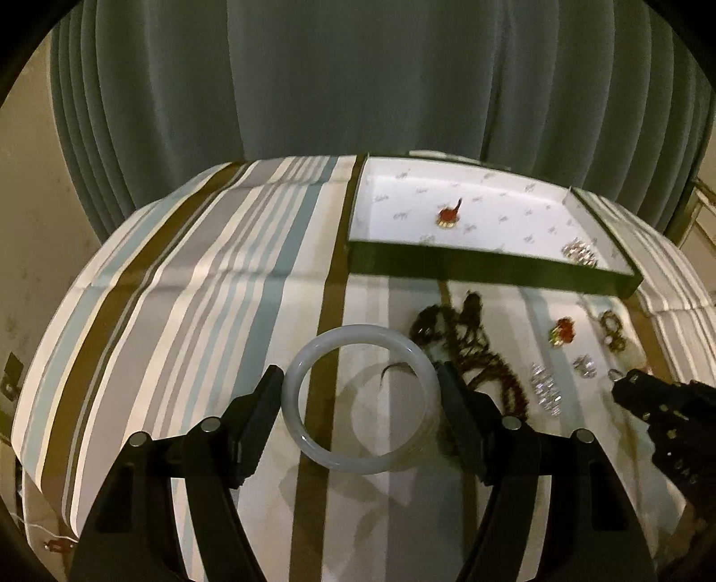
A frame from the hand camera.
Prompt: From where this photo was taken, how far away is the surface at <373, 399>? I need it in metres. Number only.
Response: 0.154

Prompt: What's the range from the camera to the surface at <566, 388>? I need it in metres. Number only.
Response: 0.149

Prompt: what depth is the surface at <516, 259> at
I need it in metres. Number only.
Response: 0.191

